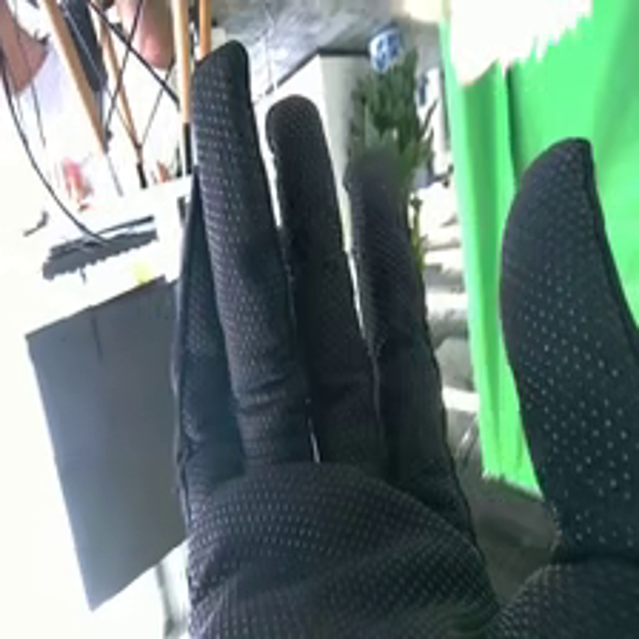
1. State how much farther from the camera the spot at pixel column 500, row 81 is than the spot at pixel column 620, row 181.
0.6ft
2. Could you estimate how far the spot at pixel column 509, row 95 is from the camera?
4.2ft
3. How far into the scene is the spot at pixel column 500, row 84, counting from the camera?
4.2ft
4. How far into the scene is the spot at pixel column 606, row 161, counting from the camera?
3.7ft
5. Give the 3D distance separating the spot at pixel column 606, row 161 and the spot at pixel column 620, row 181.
0.2ft
